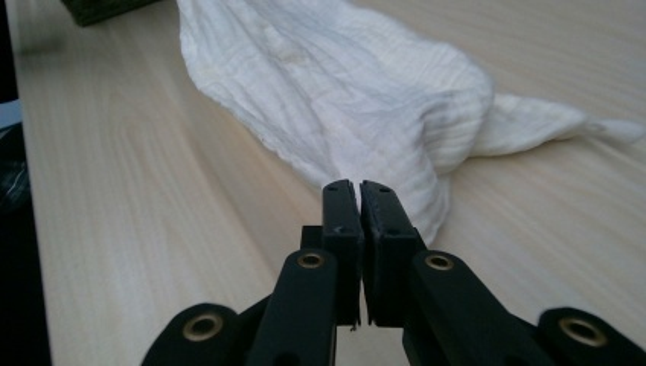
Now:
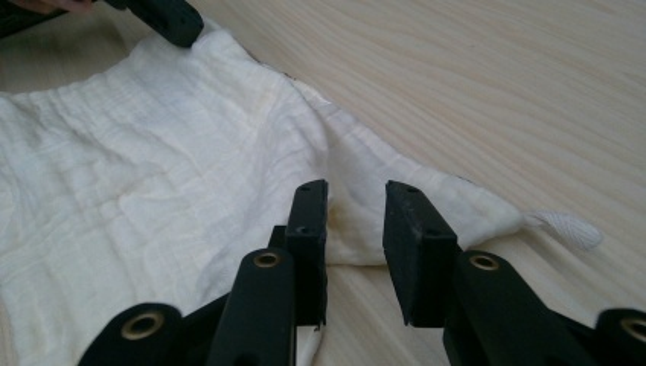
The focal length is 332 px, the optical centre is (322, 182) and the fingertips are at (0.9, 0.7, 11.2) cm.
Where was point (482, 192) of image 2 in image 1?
[553, 105]
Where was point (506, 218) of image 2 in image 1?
[575, 118]
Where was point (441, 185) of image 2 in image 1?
[517, 104]
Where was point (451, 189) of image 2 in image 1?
[527, 106]
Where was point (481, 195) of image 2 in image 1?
[553, 106]
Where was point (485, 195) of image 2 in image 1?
[556, 106]
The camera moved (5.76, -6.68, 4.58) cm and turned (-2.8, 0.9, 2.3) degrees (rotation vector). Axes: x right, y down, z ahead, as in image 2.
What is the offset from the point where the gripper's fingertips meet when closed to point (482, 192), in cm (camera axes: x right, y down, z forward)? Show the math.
Match in image 1: (553, 105)
Lens distortion: small
Corrected for the turn = (553, 105) rotated by (2.8, -0.9, -2.3) degrees = (545, 79)
Shift in y = 79 − 192 = -113 px
Pixels from centre = 79 − 182 = -103 px
Depth = (focal length × move down − pixels from centre × move ahead) ÷ shift = (332 × (-6.68) − (-103) × 4.58) ÷ (-113) = (-2217.76 − (-471.74)) ÷ (-113) = -1746.02 ÷ (-113) = 15.5 cm
Right of the camera = (x − centre x) × depth ÷ focal length = (482 − 322) × 15.5 ÷ 332 = 7.5 cm
Down from the camera = (y − centre y) × depth ÷ focal length = (192 − 182) × 15.5 ÷ 332 = 0.5 cm
Offset = (right, down, depth) − fingertips = (7.5, 0.5, 15.5) − (0.9, 0.7, 11.2) = (6.6, -0.2, 4.3) cm
Between the fingers? no
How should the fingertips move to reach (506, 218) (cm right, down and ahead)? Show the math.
Match in image 1: (575, 118)
Lens distortion: small
Corrected for the turn = (575, 118) rotated by (2.8, -0.9, -2.3) degrees = (567, 92)
Shift in y = 92 − 218 = -126 px
Pixels from centre = 92 − 182 = -90 px
Depth = (focal length × move down − pixels from centre × move ahead) ÷ shift = (332 × (-6.68) − (-90) × 4.58) ÷ (-126) = (-2217.76 − (-412.2)) ÷ (-126) = -1805.56 ÷ (-126) = 14.3 cm
Right of the camera = (x − centre x) × depth ÷ focal length = (506 − 322) × 14.3 ÷ 332 = 7.9 cm
Down from the camera = (y − centre y) × depth ÷ focal length = (218 − 182) × 14.3 ÷ 332 = 1.6 cm
Offset = (right, down, depth) − fingertips = (7.9, 1.6, 14.3) − (0.9, 0.7, 11.2) = (7.0, 0.9, 3.1) cm
Between the fingers? no
